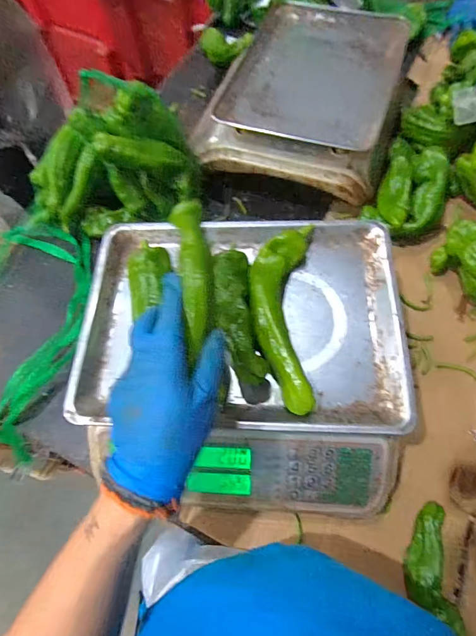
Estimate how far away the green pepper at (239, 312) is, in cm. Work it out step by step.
Edges: (223, 251), (249, 384)
Real span ≈ 14.1 cm
Apparent span = sqrt((249 - 223)^2 + (384 - 251)^2) = 136 px
Focal length ≈ 380 px
Distance from the camera = focal length * real span / apparent span = 380 * 14.1 / 136 = 39.4 cm
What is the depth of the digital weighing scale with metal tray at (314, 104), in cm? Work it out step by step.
Edges: (221, 81), (395, 125)
Real span ≈ 29.3 cm
Apparent span = sqrt((395 - 221)^2 + (125 - 81)^2) = 179 px
Distance from the camera = focal length * real span / apparent span = 380 * 29.3 / 179 = 62.2 cm
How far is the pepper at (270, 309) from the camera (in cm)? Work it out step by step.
Edges: (290, 228), (293, 414)
Real span ≈ 19.4 cm
Apparent span = sqrt((293 - 290)^2 + (414 - 228)^2) = 186 px
Distance from the camera = focal length * real span / apparent span = 380 * 19.4 / 186 = 39.6 cm
